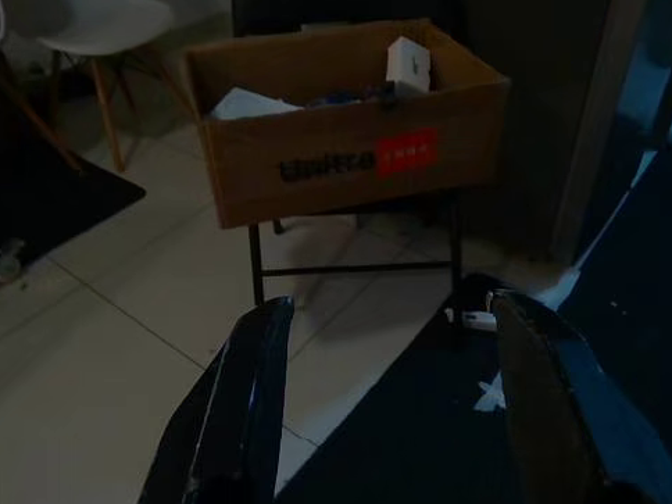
Guess how far the spot at pixel x=278, y=206 is from the lens. Round it.
Approximately 80 cm
Guess how far the spot at pixel x=590, y=185 is from the lens. Round it.
Approximately 105 cm
Guess how far the spot at pixel x=193, y=407 is from the lens. Round it.
Approximately 8 cm
